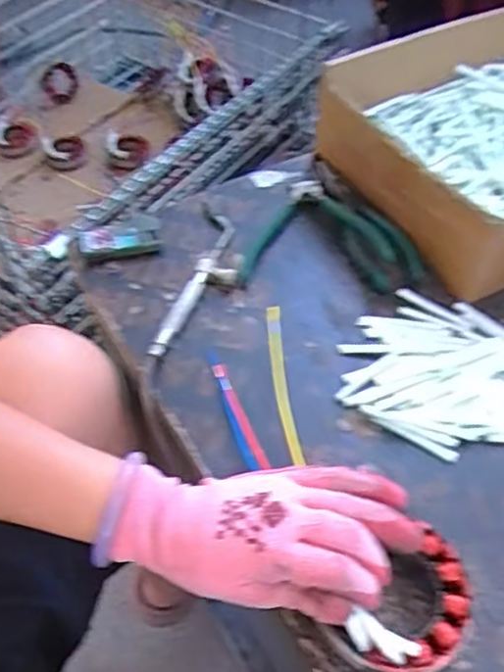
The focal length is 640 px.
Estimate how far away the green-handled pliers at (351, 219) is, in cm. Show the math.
Edges: (240, 267), (425, 276)
Actual span across the line of sight ~ 16.1 cm
Apparent span = sqrt((425 - 240)**2 + (276 - 267)**2) = 185 px
Distance from the camera = focal length * actual span / apparent span = 640 * 16.1 / 185 = 55.7 cm
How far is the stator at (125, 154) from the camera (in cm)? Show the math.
Edges: (105, 151), (150, 151)
Actual span across the line of sight ~ 9.8 cm
Apparent span = 150 - 105 = 45 px
Distance from the camera = focal length * actual span / apparent span = 640 * 9.8 / 45 = 139.4 cm
